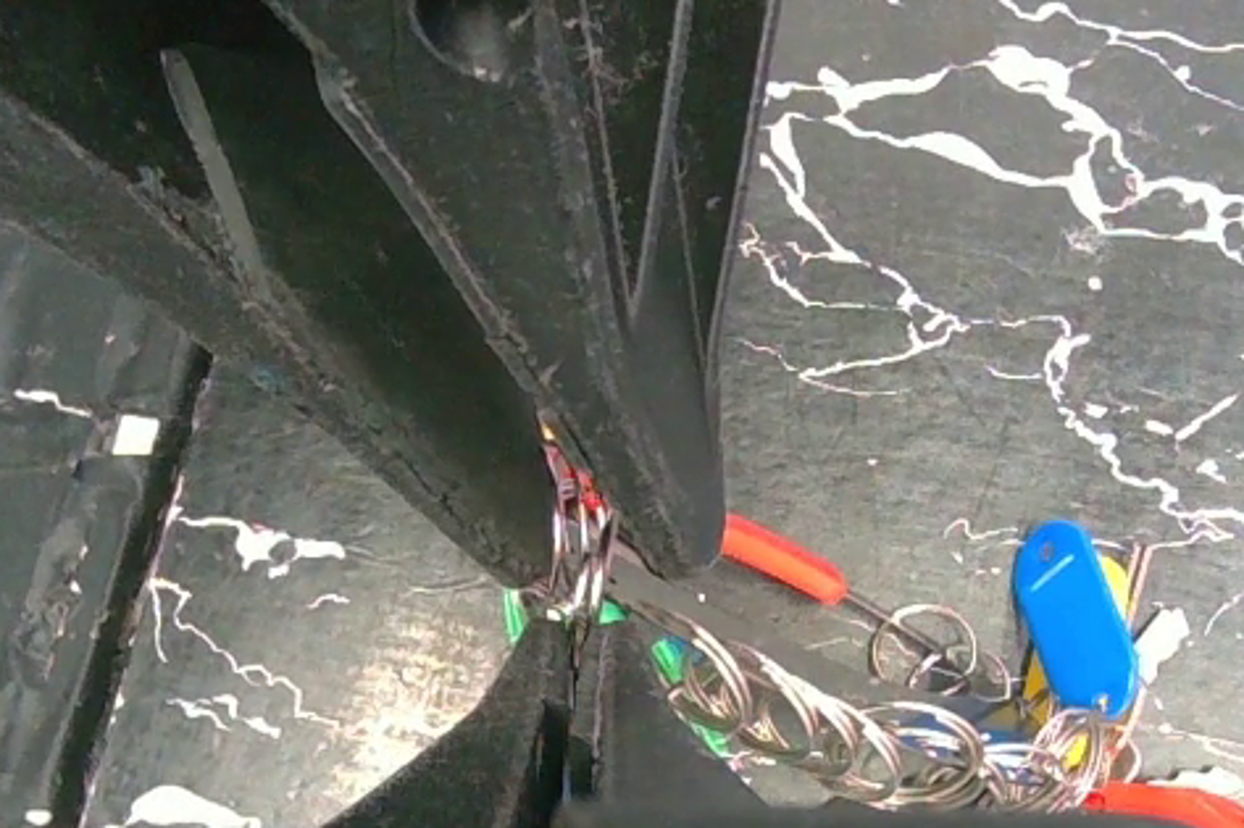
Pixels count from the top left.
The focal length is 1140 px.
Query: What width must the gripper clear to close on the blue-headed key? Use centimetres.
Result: Width-wise, the blue-headed key comes in at 1.9 centimeters.
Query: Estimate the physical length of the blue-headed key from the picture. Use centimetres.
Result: End to end, the blue-headed key spans about 4.5 centimeters.
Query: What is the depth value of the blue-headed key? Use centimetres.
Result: The range from the camera to the blue-headed key is 25.5 centimeters.
